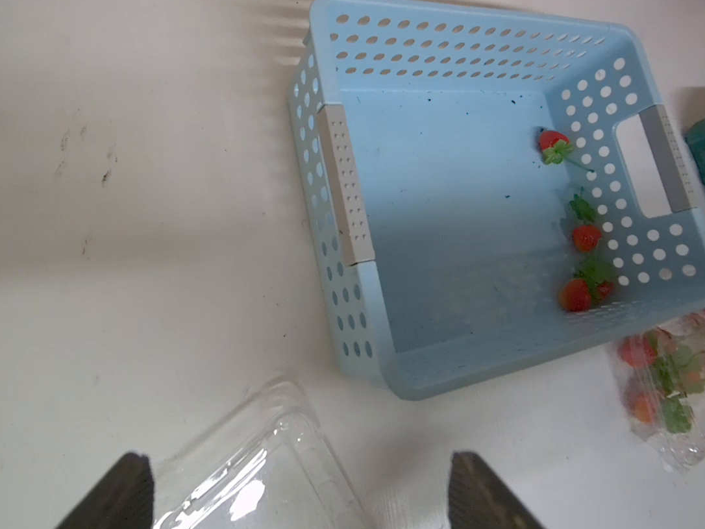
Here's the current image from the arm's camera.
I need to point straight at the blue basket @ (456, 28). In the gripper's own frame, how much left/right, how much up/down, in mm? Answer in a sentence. The sideways and vertical offset from the gripper's axis to the blue basket @ (456, 28) is 106 mm right and 67 mm up.
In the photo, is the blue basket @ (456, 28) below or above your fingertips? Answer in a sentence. In the photo, the blue basket @ (456, 28) is above the fingertips.
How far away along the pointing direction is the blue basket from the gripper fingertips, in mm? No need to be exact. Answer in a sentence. Only counting the approach direction, the blue basket is forward of the fingertip plane by 264 mm.
